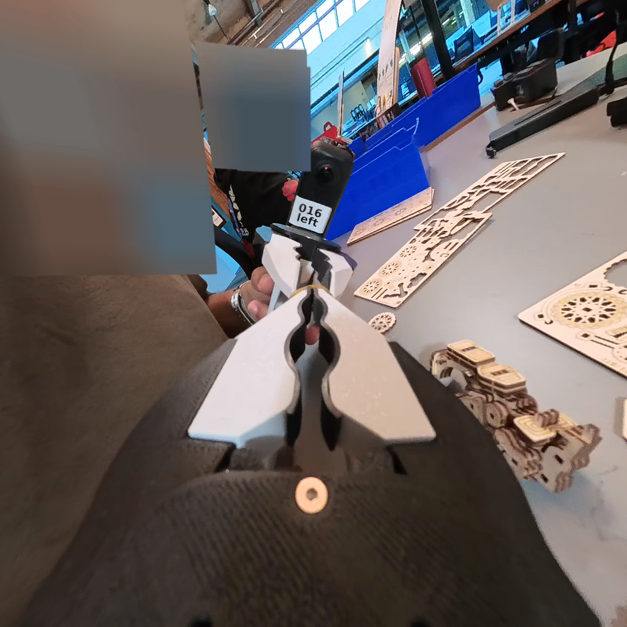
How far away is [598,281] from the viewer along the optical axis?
17.7cm

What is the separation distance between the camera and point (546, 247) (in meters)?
0.229

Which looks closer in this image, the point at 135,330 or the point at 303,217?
the point at 135,330

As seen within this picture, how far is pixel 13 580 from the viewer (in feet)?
0.388

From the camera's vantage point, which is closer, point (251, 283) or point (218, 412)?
point (218, 412)

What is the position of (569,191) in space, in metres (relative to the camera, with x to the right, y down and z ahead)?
(0.261, -0.125, 0.268)

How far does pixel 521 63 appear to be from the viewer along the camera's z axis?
58.1 cm

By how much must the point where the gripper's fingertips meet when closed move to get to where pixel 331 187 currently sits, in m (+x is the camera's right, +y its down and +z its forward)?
(0.018, -0.108, 0.102)

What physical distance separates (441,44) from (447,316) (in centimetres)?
171.2

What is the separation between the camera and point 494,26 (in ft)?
14.010

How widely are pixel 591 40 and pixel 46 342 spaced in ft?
9.714

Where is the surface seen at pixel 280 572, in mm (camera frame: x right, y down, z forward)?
(-5, 40, 41)

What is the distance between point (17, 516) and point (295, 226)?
27.6 centimetres

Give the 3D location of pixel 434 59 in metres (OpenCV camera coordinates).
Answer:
(2.099, -4.387, 4.551)

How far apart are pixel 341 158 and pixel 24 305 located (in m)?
0.258

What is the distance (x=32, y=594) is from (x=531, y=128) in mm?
707

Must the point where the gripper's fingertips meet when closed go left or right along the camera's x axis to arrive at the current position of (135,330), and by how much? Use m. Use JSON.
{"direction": "left", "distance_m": 0.142}

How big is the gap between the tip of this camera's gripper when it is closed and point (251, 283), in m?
0.113

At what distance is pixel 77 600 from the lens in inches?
1.53

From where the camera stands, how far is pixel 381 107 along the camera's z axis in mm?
1208

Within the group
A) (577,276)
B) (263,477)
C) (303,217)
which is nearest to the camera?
(263,477)

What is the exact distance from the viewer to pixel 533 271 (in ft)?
0.714

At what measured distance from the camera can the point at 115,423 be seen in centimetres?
17.3

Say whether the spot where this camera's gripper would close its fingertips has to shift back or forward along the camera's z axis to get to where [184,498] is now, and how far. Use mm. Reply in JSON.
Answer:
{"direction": "back", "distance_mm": 103}

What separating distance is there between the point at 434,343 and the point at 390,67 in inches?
52.09

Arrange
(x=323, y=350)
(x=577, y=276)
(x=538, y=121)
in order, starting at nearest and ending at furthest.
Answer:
(x=323, y=350)
(x=577, y=276)
(x=538, y=121)

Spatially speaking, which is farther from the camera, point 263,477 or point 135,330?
point 135,330
